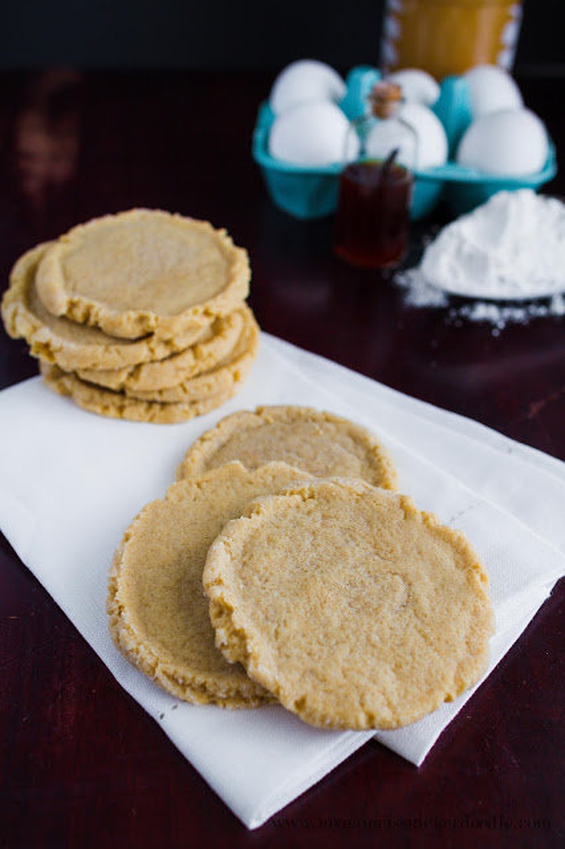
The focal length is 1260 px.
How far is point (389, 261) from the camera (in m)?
0.60
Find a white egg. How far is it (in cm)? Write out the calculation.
Pixel: (504, 143)
Opposite edges: (458, 149), (547, 138)
Size in the image = sqrt((547 - 458)^2 + (149 - 138)^2) = 90 px
Real size: about 4.3 cm
Distance from the camera = focal length * real size / size in the image = 1260 * 4.3 / 90 = 60.2 cm
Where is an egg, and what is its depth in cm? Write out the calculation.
Pixel: (313, 135)
Opposite edges: (269, 134), (357, 138)
Size in the image = sqrt((357 - 269)^2 + (138 - 134)^2) = 88 px
Real size: about 4.2 cm
Distance from the camera = focal length * real size / size in the image = 1260 * 4.2 / 88 = 60.1 cm
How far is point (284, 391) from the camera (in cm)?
51.1
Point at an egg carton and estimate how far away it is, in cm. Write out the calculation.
Pixel: (427, 182)
Opposite edges: (257, 163), (555, 158)
Size in the image = sqrt((555 - 257)^2 + (163 - 158)^2) = 298 px
Real size: about 14.7 cm
Distance from the camera = focal length * real size / size in the image = 1260 * 14.7 / 298 = 62.2 cm
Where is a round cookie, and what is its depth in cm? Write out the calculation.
Pixel: (349, 604)
Opposite edges: (208, 553), (487, 657)
Size in the image = sqrt((487 - 208)^2 + (657 - 553)^2) = 298 px
Real size: about 9.7 cm
Distance from the camera = focal length * real size / size in the image = 1260 * 9.7 / 298 = 41.0 cm
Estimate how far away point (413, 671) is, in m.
0.40
